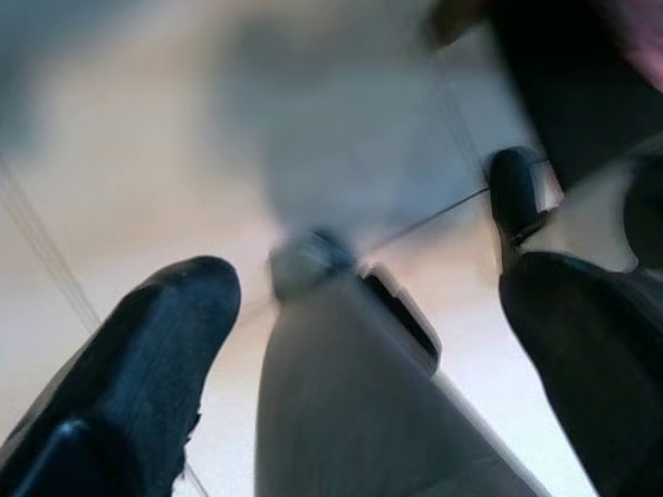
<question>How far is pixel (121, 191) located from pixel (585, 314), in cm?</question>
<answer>~61.6 centimetres</answer>
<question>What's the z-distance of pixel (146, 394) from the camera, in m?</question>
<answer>~0.063 metres</answer>
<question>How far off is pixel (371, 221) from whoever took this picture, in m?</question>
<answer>~0.607 metres</answer>
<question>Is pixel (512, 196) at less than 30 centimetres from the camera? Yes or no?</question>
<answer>no</answer>
